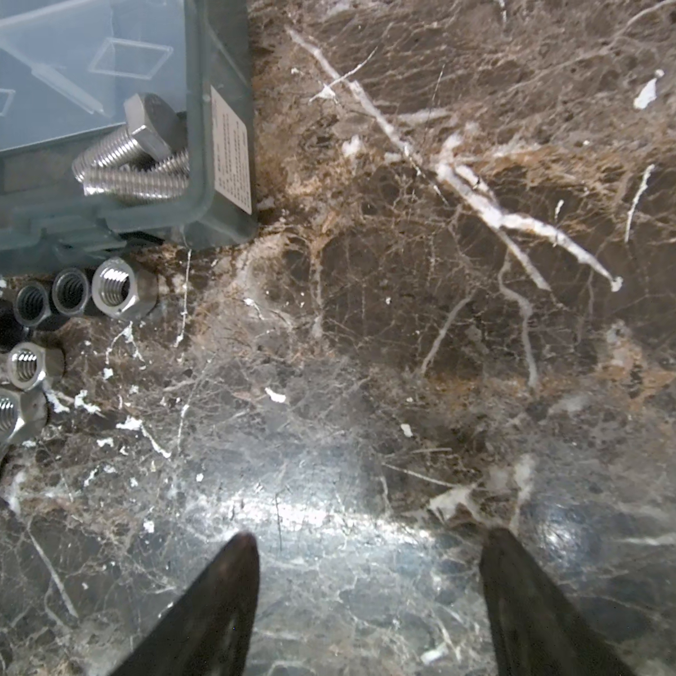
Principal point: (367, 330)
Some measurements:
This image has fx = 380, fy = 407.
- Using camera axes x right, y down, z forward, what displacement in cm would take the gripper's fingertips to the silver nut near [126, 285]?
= [-11.4, -7.2, 8.4]
